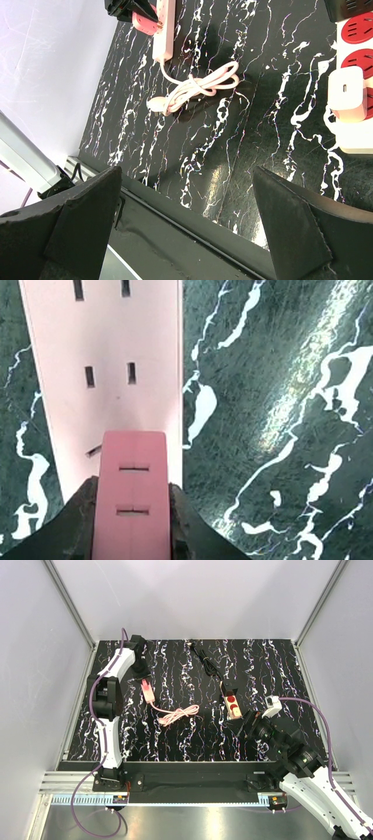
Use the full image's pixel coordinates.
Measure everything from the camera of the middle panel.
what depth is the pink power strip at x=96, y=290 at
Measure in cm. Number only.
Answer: 13.4
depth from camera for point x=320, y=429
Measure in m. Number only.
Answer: 0.208
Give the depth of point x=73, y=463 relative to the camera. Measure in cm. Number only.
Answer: 17.7
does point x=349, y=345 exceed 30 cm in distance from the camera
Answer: Nope
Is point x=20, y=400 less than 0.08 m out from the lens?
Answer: Nope
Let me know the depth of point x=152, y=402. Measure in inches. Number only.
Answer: 6.3
